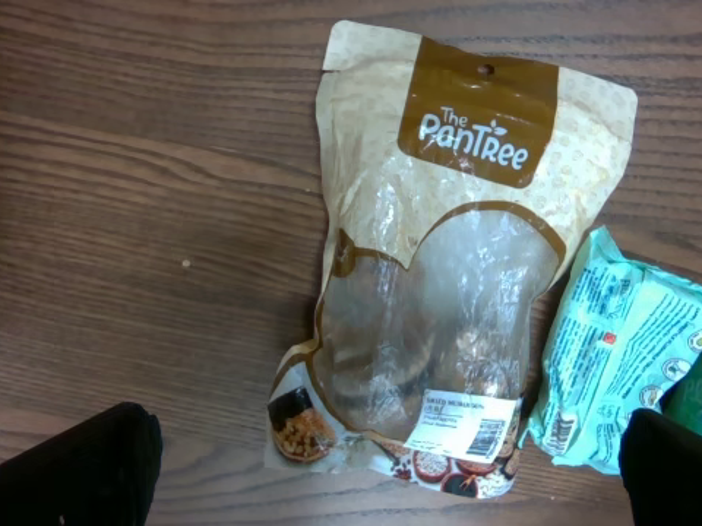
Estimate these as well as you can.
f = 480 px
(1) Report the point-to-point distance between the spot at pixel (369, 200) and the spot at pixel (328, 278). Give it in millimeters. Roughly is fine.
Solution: distance from the spot at pixel (369, 200) to the spot at pixel (328, 278) is roughly 45 millimeters
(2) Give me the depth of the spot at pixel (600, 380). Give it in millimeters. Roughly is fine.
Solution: Seen from the camera, the spot at pixel (600, 380) lies at a depth of 225 millimeters.
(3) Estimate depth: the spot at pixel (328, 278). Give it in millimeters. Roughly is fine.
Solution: The distance from the camera to the spot at pixel (328, 278) is 232 millimeters.
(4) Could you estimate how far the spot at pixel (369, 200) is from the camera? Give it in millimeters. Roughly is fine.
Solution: The camera is separated from the spot at pixel (369, 200) by 211 millimeters.
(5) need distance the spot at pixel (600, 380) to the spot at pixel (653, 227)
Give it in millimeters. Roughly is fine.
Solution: The distance separating the spot at pixel (600, 380) and the spot at pixel (653, 227) is roughly 87 millimeters.
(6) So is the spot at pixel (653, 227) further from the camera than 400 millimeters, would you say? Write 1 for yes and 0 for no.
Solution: 0
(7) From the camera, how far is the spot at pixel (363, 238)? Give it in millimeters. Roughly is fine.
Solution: Along the camera's viewing axis, the spot at pixel (363, 238) is 213 millimeters out.
